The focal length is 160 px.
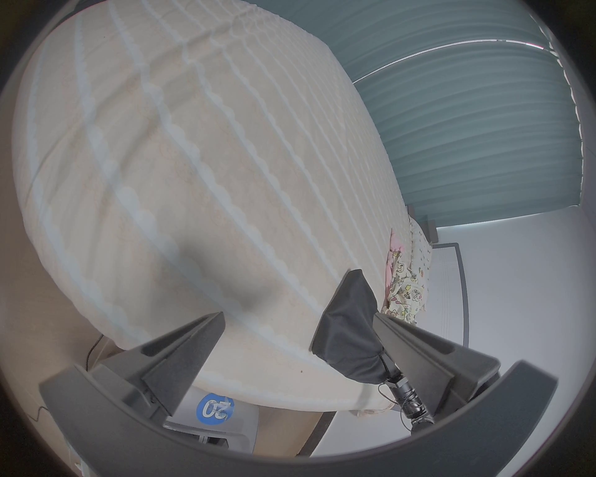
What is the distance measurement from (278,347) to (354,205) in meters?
0.359

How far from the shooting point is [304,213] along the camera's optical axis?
250 mm

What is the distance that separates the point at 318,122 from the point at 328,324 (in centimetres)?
42.0

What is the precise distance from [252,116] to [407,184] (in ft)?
5.713

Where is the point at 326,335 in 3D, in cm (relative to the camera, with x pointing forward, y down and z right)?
(23.0, 15.3, 4.6)

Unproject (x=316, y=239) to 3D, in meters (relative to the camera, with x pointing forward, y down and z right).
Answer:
(0.266, 0.001, 0.031)

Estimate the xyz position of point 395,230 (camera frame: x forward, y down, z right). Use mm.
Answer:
(759, -44, 512)

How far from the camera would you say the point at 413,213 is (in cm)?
148.5

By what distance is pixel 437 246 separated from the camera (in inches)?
51.16

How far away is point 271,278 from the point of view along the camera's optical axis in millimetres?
193

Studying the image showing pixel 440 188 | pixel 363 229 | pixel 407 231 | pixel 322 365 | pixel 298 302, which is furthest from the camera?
pixel 440 188

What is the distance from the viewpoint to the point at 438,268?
3.762 feet

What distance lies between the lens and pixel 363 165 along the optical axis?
1.669 feet

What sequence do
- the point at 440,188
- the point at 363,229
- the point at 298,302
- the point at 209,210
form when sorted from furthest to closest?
1. the point at 440,188
2. the point at 363,229
3. the point at 298,302
4. the point at 209,210

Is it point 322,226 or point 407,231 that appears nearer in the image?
point 322,226

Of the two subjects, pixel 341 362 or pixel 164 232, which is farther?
pixel 341 362

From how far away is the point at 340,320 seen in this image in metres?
0.256

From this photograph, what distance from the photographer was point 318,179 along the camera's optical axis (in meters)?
0.291

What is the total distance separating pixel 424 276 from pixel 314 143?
120.9 centimetres

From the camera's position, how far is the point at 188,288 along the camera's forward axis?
0.408 feet

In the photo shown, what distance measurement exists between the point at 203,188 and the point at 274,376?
0.243 metres

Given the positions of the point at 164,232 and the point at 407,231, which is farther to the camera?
the point at 407,231

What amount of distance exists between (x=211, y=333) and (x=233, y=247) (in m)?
0.099
